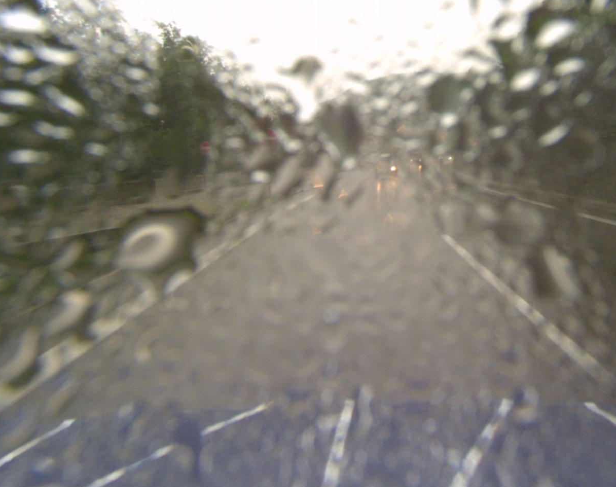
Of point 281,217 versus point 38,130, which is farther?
point 38,130

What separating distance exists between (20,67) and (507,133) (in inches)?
1019

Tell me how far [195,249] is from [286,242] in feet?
5.76

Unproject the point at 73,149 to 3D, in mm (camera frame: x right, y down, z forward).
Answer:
(-12514, -5200, 26085)

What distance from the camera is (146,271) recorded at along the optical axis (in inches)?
301

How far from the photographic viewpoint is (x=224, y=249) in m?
9.30

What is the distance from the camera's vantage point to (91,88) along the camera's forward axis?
124ft

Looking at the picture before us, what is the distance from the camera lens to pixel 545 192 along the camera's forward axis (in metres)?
17.4

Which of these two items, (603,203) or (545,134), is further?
(545,134)

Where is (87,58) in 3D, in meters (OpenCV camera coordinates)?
(-15.64, -13.31, 33.30)

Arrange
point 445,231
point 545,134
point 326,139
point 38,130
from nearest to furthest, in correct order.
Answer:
1. point 445,231
2. point 545,134
3. point 38,130
4. point 326,139

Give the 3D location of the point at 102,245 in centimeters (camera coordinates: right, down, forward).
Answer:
(-287, -3, 705)

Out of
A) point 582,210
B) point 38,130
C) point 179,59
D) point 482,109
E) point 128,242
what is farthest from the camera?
point 179,59

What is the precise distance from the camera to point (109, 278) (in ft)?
22.7

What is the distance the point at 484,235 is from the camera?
961 centimetres

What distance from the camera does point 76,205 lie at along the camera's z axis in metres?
18.8

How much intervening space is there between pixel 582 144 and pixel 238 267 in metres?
13.5

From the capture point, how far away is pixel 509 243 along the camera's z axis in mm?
8625

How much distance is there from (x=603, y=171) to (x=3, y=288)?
48.5 ft

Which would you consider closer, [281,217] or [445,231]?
[445,231]

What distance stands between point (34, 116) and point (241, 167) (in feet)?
66.9

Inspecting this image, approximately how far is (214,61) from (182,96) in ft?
37.5

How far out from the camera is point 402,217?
1274cm
